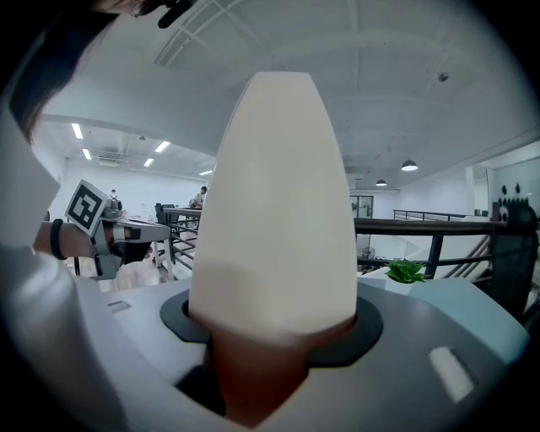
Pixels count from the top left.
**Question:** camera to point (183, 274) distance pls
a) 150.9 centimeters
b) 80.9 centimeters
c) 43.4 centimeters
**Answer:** a) 150.9 centimeters

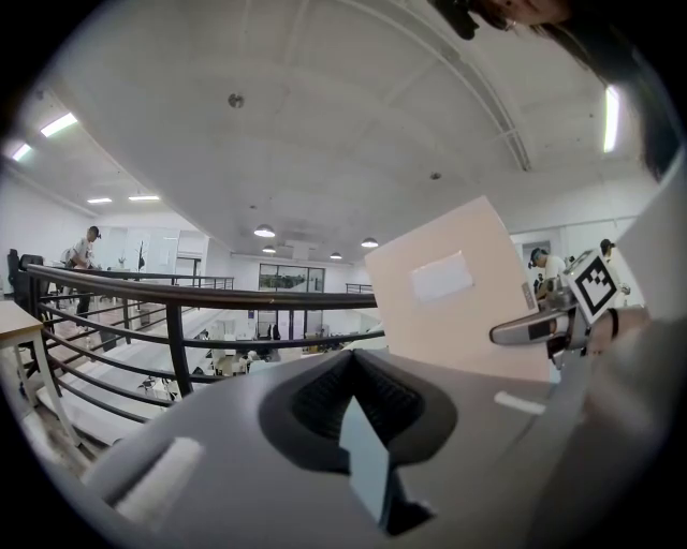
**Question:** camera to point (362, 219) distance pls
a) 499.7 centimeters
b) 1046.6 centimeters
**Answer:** a) 499.7 centimeters

